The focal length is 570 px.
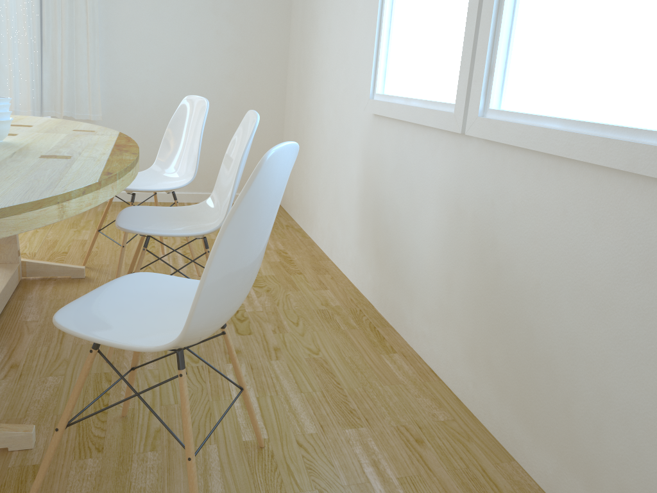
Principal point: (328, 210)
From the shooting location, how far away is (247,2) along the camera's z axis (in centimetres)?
425

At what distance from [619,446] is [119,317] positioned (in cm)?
120

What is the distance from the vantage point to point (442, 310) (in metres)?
2.09

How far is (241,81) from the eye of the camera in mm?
4377

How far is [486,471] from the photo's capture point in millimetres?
1606

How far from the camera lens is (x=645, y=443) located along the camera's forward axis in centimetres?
123

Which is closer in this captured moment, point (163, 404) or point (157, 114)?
point (163, 404)

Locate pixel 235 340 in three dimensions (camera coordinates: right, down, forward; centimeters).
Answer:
(-37, 52, 226)

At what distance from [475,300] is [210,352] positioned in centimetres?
100

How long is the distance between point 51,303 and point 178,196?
6.76 feet

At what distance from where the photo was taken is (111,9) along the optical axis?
4000 millimetres

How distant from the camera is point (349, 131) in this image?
307cm

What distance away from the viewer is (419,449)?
5.50 feet

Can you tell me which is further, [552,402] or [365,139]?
[365,139]

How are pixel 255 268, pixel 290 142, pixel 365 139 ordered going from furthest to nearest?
pixel 365 139 > pixel 255 268 > pixel 290 142

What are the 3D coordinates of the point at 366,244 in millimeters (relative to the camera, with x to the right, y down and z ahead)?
(187, 167, 2827)

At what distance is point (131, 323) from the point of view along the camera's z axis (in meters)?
1.32

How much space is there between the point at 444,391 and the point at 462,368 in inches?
4.8

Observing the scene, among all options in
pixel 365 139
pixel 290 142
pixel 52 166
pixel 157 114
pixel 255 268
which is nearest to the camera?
pixel 290 142

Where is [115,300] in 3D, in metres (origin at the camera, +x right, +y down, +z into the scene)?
(-0.53, 0.22, 1.42)

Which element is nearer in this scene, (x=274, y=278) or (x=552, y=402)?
(x=552, y=402)

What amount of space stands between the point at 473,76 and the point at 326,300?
135 cm

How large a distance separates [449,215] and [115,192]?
1.13 metres
